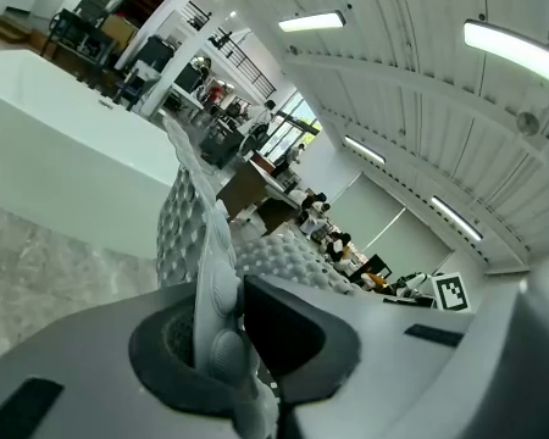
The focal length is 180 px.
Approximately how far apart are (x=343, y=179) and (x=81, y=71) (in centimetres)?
680.9

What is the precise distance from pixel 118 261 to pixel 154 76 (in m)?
2.810

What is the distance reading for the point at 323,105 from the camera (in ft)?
14.631

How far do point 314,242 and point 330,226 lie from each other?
0.757m

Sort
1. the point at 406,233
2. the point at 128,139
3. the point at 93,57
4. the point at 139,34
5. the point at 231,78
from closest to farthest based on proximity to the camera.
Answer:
the point at 128,139 → the point at 93,57 → the point at 139,34 → the point at 231,78 → the point at 406,233

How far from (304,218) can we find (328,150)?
7.857 ft

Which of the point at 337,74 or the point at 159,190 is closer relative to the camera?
the point at 159,190

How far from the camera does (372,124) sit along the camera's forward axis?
3.489m

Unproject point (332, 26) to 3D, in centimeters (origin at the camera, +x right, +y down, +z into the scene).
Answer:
(77.2, -206.9, 137.0)

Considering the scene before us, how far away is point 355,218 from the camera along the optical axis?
5623 mm

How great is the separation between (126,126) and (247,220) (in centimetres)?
221.5

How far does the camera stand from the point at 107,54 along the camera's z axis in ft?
4.631

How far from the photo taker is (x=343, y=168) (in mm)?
5641

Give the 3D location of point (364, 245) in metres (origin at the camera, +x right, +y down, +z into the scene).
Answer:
(2.630, 0.815, 5.389)

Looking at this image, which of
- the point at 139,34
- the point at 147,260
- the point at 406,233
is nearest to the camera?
the point at 147,260

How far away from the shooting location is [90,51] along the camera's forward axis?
1.239 metres

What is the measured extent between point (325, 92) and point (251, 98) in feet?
7.255

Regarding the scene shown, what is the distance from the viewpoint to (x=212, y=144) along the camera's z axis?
3670mm

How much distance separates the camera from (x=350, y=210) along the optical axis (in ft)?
18.806

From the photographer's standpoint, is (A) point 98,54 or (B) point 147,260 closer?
(B) point 147,260

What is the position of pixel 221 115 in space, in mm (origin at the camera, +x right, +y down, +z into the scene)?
(-1305, -2669, 4082)

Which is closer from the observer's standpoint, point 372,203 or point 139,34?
point 139,34

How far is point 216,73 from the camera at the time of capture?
3943 mm
